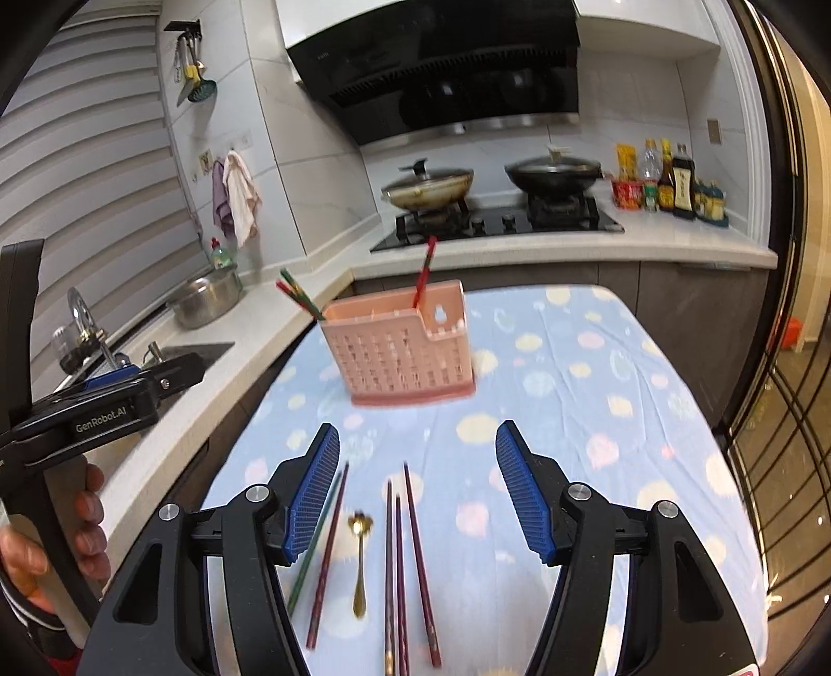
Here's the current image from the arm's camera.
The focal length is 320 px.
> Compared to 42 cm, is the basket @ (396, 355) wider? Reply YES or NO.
NO
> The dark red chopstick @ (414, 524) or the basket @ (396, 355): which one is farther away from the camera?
basket
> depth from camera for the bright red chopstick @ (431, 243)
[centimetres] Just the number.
39.7
